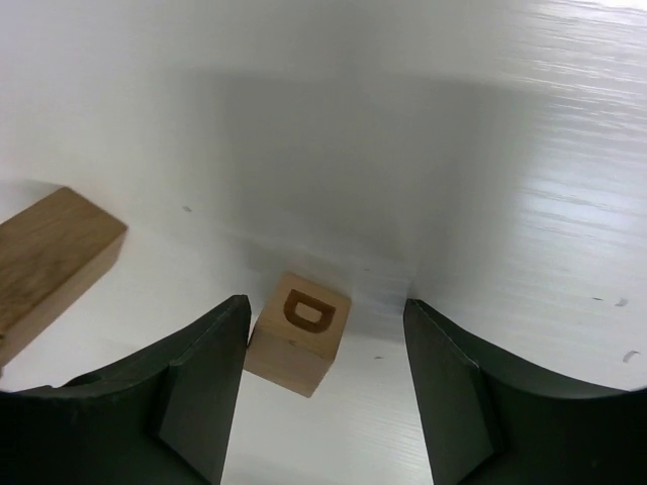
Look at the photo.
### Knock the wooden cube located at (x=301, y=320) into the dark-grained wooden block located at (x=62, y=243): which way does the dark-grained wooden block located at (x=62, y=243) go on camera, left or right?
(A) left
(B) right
A

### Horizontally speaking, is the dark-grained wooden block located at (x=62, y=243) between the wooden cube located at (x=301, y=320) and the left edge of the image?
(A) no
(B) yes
B

